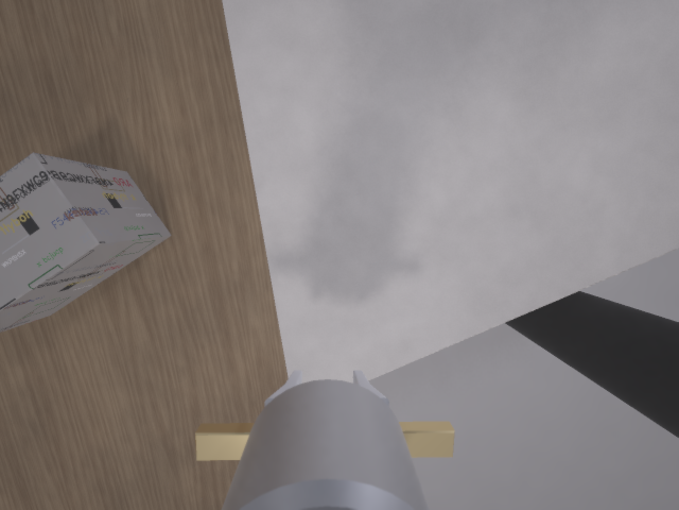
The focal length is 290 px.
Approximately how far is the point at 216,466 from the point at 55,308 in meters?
0.17

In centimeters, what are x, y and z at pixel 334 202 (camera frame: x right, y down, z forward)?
(-0.3, -3.6, 19.7)

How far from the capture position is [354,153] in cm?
19.2

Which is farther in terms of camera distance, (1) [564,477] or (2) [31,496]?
(1) [564,477]

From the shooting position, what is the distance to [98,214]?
15.0 cm

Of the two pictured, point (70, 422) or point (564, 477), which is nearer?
point (70, 422)

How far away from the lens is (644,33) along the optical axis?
0.18 meters

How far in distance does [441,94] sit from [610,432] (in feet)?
4.43

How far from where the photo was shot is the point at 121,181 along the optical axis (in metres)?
0.18

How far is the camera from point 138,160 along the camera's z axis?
194 millimetres

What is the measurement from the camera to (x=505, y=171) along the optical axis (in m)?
0.19

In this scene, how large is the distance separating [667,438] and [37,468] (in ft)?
5.25

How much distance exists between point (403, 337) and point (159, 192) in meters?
0.20

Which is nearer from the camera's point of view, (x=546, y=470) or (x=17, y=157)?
(x=17, y=157)

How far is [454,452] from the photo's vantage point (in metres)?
0.98

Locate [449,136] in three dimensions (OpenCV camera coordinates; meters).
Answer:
(0.073, -0.079, 0.190)

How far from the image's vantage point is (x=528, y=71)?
0.604 ft
